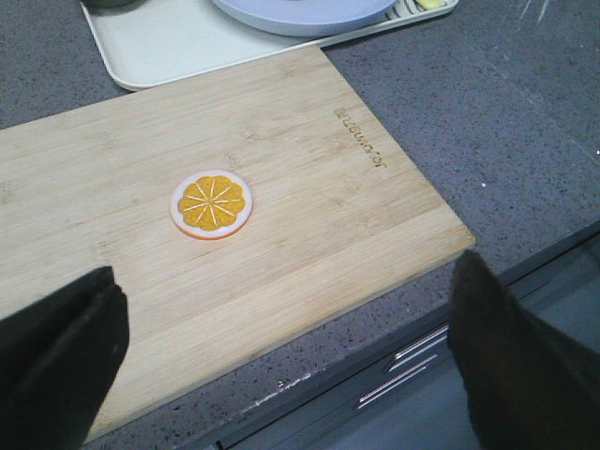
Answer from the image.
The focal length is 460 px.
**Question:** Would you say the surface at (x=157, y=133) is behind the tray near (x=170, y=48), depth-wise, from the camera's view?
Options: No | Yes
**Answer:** No

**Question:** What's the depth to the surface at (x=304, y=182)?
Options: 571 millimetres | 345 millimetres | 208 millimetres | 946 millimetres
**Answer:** 345 millimetres

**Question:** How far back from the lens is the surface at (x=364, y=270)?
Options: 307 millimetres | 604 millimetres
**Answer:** 307 millimetres

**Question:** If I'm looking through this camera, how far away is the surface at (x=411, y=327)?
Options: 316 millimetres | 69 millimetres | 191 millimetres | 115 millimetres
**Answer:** 316 millimetres

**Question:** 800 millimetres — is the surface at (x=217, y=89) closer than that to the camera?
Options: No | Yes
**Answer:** Yes

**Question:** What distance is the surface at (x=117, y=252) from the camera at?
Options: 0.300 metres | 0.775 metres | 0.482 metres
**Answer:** 0.300 metres

